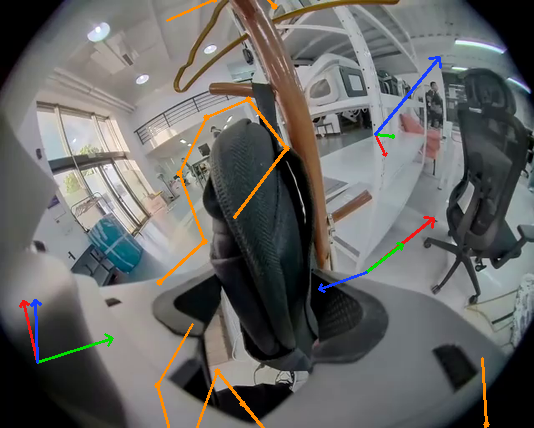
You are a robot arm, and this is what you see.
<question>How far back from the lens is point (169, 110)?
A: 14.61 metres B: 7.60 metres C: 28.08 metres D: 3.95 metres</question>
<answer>D: 3.95 metres</answer>
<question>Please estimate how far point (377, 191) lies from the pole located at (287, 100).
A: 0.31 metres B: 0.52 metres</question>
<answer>B: 0.52 metres</answer>
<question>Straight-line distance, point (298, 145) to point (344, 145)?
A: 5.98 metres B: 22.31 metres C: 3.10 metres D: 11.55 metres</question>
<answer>C: 3.10 metres</answer>
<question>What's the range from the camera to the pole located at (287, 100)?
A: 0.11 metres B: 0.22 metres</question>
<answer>A: 0.11 metres</answer>
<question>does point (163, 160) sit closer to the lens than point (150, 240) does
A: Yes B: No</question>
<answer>B: No</answer>
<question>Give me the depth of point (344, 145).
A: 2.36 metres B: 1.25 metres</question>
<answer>A: 2.36 metres</answer>
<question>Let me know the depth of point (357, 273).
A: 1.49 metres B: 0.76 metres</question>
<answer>B: 0.76 metres</answer>
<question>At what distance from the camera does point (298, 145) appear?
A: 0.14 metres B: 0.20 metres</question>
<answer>A: 0.14 metres</answer>
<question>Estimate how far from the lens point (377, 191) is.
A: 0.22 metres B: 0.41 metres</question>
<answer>B: 0.41 metres</answer>
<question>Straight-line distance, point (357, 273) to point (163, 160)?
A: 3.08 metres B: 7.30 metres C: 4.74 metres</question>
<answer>B: 7.30 metres</answer>
